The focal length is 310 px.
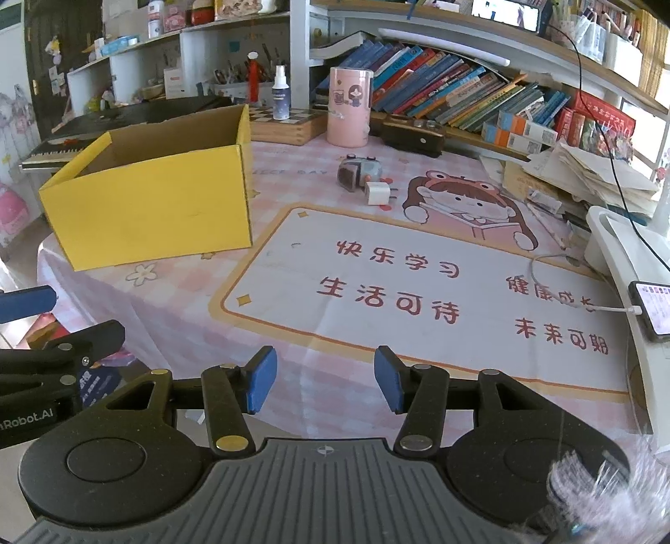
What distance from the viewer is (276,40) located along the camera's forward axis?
78.9 centimetres

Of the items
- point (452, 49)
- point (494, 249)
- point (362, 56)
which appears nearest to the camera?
point (494, 249)

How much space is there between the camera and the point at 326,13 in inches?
22.78

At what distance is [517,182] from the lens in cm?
49.3

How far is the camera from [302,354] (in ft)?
0.773

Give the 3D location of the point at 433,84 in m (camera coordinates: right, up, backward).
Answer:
(0.255, 0.450, -0.595)

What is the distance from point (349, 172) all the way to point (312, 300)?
8.67 inches

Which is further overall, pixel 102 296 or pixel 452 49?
pixel 452 49

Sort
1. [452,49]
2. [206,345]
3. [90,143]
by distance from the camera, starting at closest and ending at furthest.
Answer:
[206,345] → [452,49] → [90,143]

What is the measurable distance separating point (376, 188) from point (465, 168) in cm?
27.8

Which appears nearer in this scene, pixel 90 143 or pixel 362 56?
pixel 362 56

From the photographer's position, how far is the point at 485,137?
1.927 ft

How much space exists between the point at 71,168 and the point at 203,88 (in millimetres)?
722

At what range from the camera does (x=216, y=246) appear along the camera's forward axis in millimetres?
318

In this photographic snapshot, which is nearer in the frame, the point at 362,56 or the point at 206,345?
the point at 206,345

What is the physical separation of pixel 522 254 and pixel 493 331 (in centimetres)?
15.6

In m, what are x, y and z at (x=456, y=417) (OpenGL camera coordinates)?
(0.093, -0.098, -0.190)

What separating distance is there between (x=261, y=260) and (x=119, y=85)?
112.4 cm

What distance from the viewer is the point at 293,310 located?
0.268 m

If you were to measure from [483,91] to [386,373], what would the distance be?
0.738 meters

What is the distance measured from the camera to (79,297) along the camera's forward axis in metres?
0.360

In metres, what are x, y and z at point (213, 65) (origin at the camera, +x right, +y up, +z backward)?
(-0.367, 0.707, -0.812)

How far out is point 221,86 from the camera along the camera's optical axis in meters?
0.796
